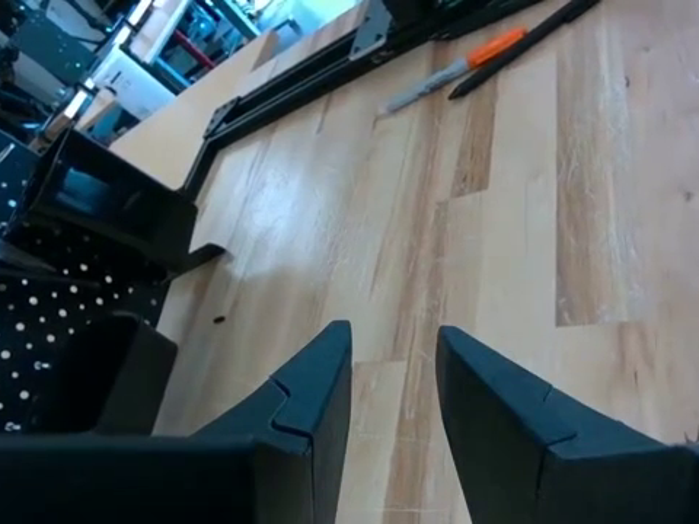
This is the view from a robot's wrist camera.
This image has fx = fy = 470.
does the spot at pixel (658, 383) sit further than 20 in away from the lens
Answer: no
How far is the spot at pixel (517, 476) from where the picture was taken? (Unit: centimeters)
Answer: 6 cm
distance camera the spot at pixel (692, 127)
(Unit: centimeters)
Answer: 26 cm
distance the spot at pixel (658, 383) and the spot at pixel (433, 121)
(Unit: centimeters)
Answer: 28 cm
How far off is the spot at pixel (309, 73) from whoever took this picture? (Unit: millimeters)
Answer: 613 mm
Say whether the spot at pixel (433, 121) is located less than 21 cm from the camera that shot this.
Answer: no
